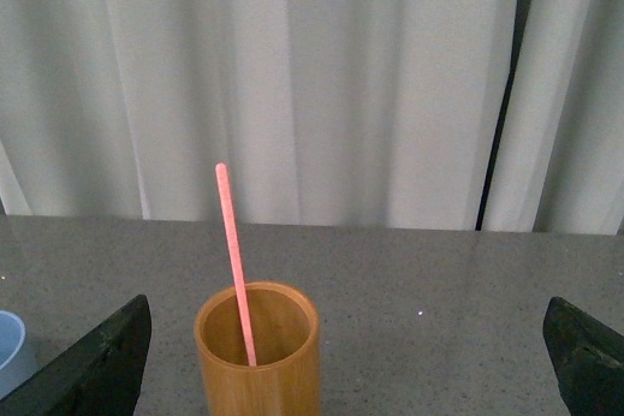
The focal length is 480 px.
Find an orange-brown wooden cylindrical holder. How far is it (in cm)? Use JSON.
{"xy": [265, 405], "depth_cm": 29.2}
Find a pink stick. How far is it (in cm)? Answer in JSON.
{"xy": [224, 189], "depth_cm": 30.0}
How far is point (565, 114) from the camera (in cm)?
58.5
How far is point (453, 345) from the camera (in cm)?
45.9
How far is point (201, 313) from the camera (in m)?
0.32
